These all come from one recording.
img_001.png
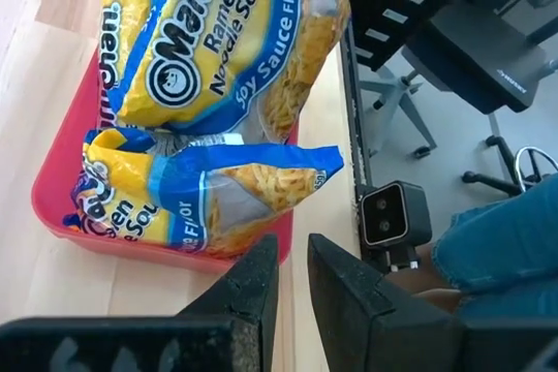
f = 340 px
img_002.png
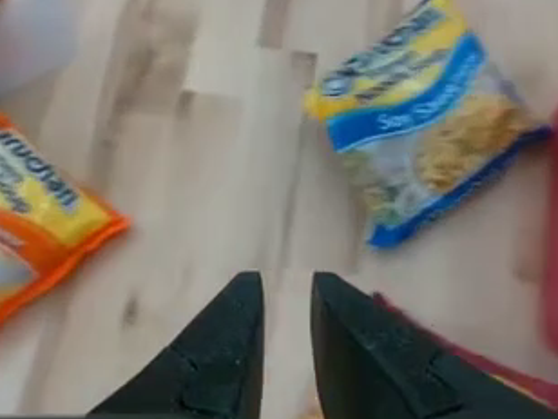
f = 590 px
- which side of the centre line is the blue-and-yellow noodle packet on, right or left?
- Right
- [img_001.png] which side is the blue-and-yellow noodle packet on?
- Left
